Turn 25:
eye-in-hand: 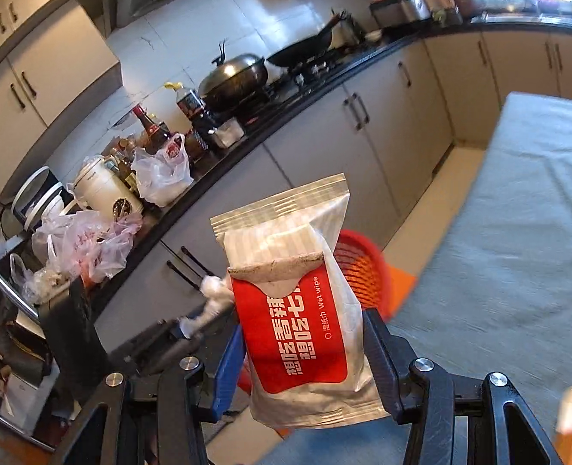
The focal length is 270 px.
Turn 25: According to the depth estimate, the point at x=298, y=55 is ninety-four centimetres from the camera.
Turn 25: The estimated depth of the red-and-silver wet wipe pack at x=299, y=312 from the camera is ten centimetres.
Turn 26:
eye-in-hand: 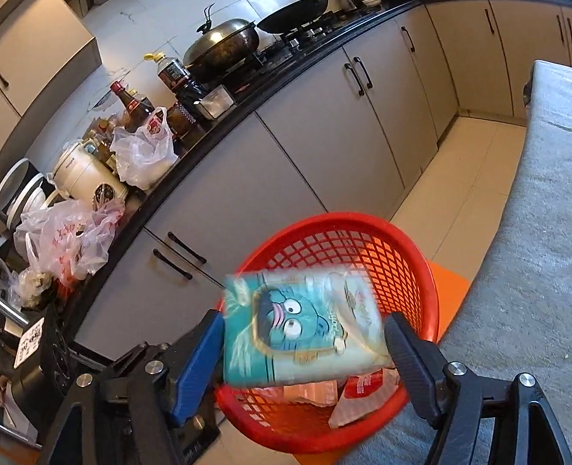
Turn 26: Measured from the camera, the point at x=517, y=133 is ninety-three centimetres away.
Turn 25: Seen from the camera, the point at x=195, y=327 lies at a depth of twenty centimetres.
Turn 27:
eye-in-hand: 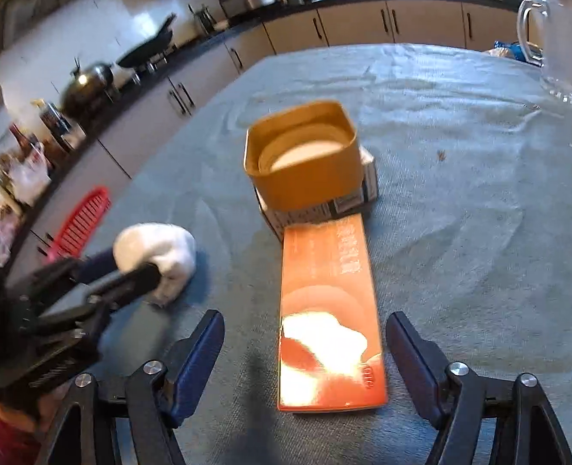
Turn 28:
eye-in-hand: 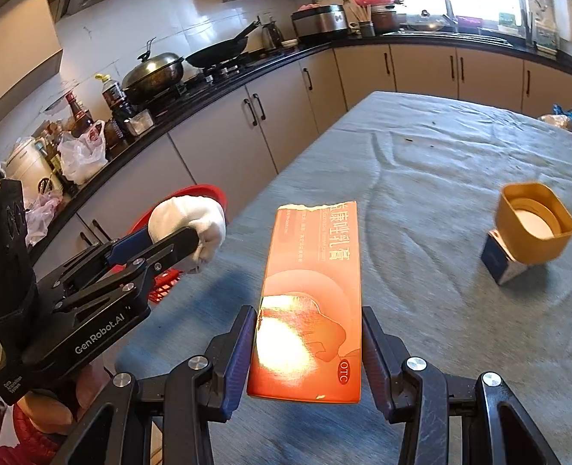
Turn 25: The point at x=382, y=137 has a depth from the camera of ninety-nine centimetres.
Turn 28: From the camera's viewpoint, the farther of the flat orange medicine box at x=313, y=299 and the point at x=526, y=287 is the point at x=526, y=287.
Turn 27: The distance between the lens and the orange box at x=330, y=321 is eleven centimetres.
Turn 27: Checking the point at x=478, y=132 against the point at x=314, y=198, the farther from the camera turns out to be the point at x=478, y=132.
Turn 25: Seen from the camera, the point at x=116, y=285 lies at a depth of fifty-eight centimetres.
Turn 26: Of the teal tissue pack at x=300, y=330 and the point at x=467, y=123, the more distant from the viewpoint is the point at x=467, y=123.
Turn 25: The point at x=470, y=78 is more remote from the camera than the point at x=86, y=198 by twenty-seven centimetres.
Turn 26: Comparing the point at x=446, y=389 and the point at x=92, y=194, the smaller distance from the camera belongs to the point at x=446, y=389.
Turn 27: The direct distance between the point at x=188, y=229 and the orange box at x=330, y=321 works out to sixteen centimetres.
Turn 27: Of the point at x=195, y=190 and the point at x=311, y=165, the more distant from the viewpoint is the point at x=195, y=190.
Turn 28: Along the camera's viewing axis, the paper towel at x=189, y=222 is eighteen centimetres out.
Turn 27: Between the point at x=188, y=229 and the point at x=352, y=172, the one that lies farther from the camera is the point at x=188, y=229.
